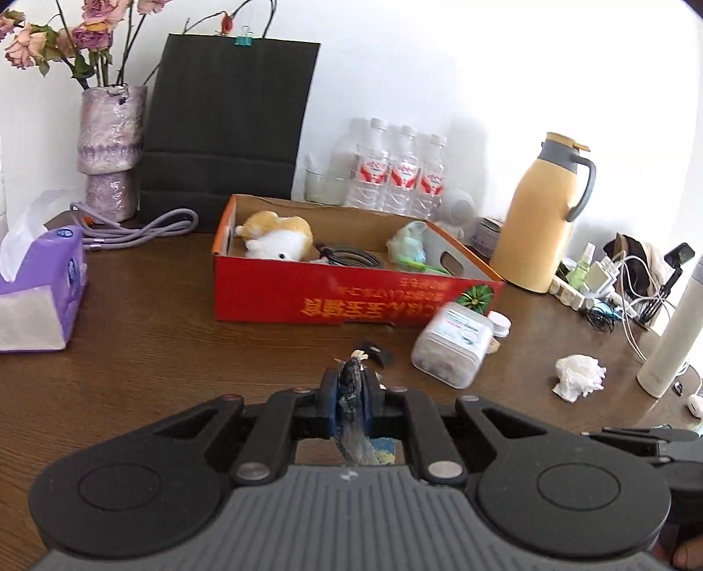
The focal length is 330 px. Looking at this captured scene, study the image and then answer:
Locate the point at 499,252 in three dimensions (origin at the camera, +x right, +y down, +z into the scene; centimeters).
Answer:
(29.7, -8.1, 60.1)

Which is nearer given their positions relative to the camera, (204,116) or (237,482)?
(237,482)

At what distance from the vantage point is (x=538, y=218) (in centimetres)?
51.8

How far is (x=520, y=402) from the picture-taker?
286mm

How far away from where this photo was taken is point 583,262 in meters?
0.567

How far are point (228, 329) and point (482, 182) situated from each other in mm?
640

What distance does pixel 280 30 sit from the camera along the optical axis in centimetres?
43.5

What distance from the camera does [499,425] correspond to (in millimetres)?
80

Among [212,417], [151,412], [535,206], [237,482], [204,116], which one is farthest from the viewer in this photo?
[535,206]

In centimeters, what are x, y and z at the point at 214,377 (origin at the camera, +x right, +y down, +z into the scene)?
(-10.7, 6.7, 24.0)

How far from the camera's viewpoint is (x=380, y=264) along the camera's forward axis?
470mm

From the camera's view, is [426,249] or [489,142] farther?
[489,142]

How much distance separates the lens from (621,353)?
1.409 feet

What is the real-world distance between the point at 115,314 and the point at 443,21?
2.426 ft

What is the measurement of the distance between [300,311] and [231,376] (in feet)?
0.322

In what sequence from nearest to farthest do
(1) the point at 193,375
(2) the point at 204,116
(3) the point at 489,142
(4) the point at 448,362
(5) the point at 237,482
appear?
(5) the point at 237,482, (1) the point at 193,375, (4) the point at 448,362, (2) the point at 204,116, (3) the point at 489,142

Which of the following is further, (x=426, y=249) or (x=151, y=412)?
(x=426, y=249)

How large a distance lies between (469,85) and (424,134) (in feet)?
0.535

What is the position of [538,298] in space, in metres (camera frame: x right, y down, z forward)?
(0.356, 0.009, 0.549)

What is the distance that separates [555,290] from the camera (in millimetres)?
581

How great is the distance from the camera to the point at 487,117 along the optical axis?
0.599m

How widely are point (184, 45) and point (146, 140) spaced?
0.536 feet

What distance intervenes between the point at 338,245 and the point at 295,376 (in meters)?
0.306
